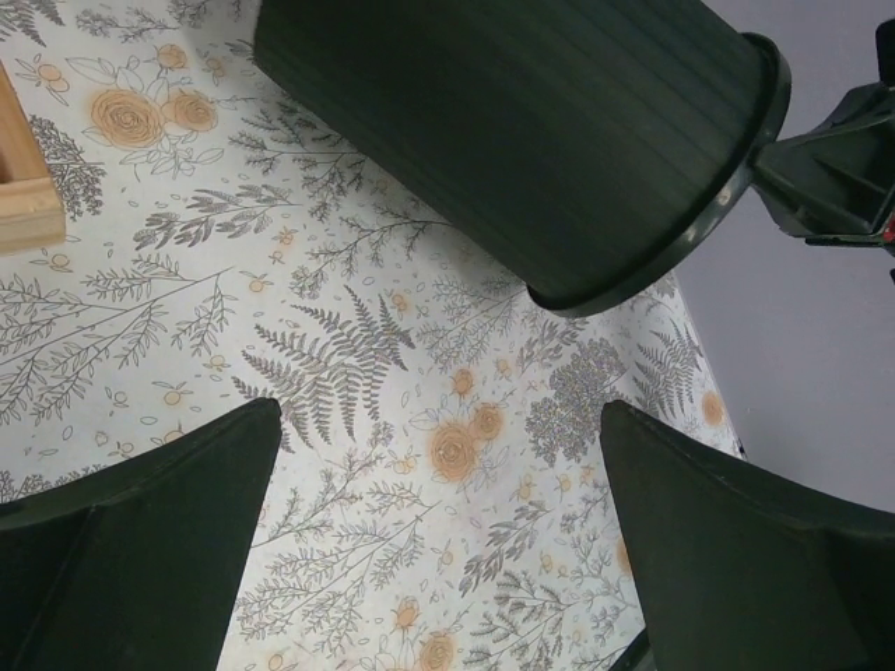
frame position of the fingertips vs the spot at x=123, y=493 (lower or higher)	Higher
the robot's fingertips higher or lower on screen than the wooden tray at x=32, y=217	Lower
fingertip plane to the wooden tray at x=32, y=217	5 inches
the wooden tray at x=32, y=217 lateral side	Left
